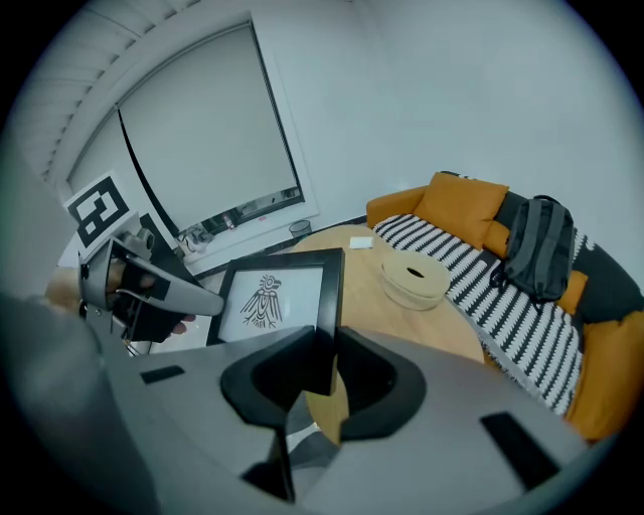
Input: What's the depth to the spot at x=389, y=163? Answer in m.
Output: Approx. 1.456 meters
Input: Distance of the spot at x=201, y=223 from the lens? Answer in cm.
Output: Approx. 156.2 centimeters
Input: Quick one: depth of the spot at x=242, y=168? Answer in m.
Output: Approx. 1.331 meters
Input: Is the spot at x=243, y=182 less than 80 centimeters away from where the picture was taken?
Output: Nope
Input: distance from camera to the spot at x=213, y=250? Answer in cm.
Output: Approx. 150.1 centimeters
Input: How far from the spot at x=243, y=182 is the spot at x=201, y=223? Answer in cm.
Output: Approx. 78.6 centimeters
